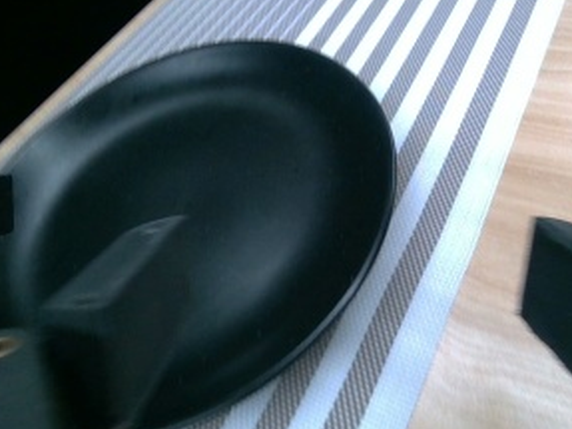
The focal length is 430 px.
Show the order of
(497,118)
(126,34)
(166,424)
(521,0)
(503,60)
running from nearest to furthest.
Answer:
1. (166,424)
2. (497,118)
3. (503,60)
4. (521,0)
5. (126,34)

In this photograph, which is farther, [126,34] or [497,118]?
[126,34]

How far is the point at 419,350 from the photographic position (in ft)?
0.506

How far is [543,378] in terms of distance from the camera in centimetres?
13.7

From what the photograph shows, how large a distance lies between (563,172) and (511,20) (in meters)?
0.113

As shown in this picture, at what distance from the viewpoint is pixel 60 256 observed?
22.5 cm

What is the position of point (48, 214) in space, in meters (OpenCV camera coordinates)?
(-0.126, 0.000, 0.241)

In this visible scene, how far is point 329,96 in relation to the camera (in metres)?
0.212

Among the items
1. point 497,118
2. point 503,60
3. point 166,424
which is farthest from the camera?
point 503,60

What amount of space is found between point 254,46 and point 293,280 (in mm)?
140

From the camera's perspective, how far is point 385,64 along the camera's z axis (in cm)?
24.7

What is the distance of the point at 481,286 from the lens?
0.160 metres

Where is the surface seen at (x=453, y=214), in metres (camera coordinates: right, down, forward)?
(0.072, 0.000, 0.181)

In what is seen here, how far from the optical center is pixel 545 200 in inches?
6.76

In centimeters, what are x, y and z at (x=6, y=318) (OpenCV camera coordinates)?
(-12.4, 4.6, 20.1)

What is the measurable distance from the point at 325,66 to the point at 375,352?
13.9 centimetres

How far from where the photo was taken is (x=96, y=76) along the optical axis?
0.333 m

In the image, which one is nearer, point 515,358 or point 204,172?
point 515,358

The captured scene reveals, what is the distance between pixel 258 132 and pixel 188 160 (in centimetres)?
4.1

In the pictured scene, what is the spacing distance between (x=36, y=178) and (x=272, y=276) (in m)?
0.154

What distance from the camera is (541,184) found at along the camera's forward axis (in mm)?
176
